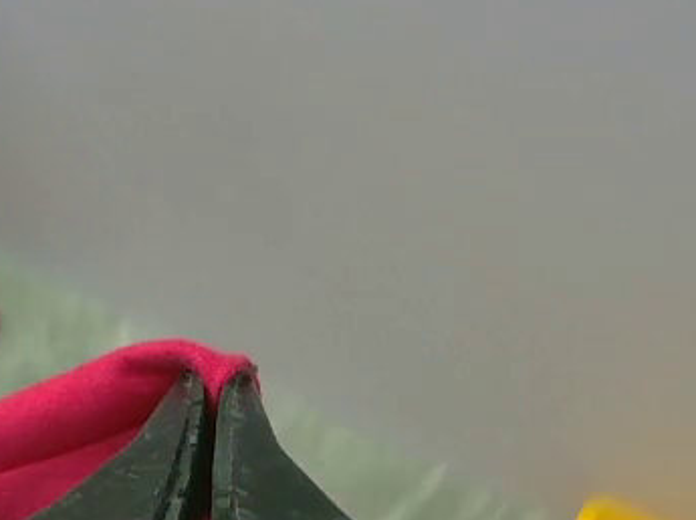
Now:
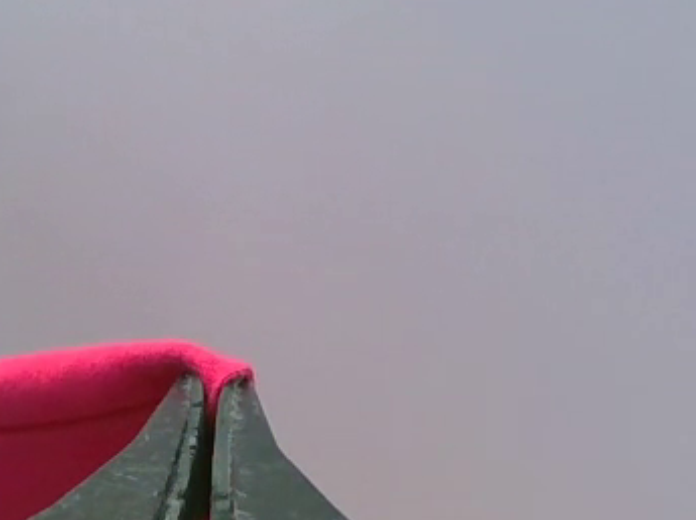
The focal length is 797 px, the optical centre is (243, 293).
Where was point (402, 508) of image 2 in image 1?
[656, 217]
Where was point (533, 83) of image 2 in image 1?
out of view
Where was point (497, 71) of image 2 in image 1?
out of view
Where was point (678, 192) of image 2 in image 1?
out of view
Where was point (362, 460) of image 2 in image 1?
[590, 165]
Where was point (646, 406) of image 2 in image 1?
out of view
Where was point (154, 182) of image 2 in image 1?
out of view
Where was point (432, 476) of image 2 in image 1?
out of view
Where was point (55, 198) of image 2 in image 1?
out of view
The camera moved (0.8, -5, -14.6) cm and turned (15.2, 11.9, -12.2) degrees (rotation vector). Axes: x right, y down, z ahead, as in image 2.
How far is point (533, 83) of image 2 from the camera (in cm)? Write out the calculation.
Same point in image 1: out of view, so can't triangulate
Depth: about 54.3 cm
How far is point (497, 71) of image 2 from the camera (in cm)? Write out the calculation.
Same point in image 1: out of view, so can't triangulate
Depth: about 55.1 cm
